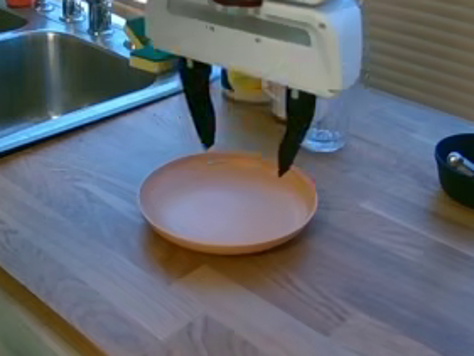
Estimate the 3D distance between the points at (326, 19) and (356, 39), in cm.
3.8
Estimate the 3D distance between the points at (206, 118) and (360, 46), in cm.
17.1
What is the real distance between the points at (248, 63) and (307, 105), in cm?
6.2
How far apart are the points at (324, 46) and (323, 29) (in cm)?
1.4
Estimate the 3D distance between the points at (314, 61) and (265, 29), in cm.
4.9
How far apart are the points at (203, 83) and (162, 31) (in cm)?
5.9
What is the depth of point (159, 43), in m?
0.60
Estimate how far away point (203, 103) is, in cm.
61.7
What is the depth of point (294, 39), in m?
0.51
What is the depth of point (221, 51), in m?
0.56
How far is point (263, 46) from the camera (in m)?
0.53
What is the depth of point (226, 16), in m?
0.54
